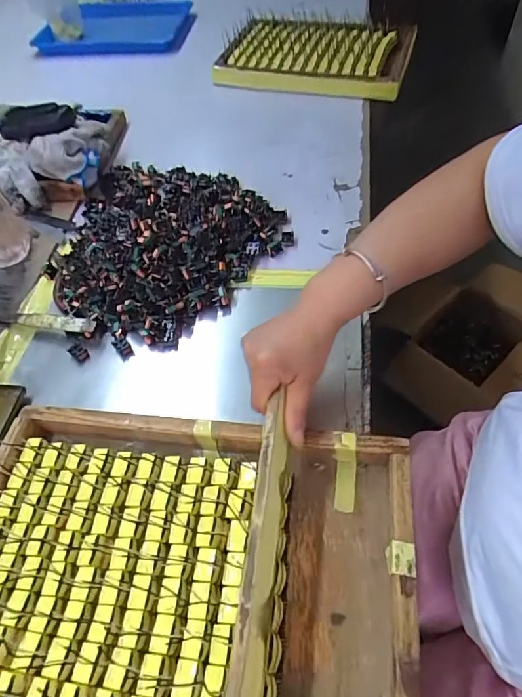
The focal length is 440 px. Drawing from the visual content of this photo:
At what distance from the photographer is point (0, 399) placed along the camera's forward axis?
459 millimetres

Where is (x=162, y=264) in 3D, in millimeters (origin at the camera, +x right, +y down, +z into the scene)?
(-116, -99, 515)

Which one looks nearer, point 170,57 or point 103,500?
point 103,500

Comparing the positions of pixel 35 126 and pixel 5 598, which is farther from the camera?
pixel 35 126

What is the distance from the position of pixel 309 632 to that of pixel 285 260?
39.5 cm

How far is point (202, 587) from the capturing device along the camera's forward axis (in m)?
0.33

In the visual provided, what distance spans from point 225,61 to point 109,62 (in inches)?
15.73

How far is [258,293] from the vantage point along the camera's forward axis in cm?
53.7

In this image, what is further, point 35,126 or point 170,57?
point 170,57

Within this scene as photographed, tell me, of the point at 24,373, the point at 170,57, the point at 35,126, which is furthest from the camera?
the point at 170,57

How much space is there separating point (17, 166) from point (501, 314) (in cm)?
108.9

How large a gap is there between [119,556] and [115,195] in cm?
49.5

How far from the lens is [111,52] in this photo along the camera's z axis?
0.97 metres

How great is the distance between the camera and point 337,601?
13.01 inches

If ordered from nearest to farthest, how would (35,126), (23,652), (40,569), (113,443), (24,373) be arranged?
1. (23,652)
2. (40,569)
3. (113,443)
4. (24,373)
5. (35,126)

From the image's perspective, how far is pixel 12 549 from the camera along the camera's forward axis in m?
0.35

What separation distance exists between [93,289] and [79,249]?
95 mm

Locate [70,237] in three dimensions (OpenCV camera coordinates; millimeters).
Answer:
(-263, -152, 606)

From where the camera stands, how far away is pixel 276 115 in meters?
0.83

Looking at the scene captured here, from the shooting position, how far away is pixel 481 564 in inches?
13.56

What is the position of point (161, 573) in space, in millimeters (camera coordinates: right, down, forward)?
(-76, 171, 335)

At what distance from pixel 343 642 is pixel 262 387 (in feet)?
0.63

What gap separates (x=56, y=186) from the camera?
25.25 inches
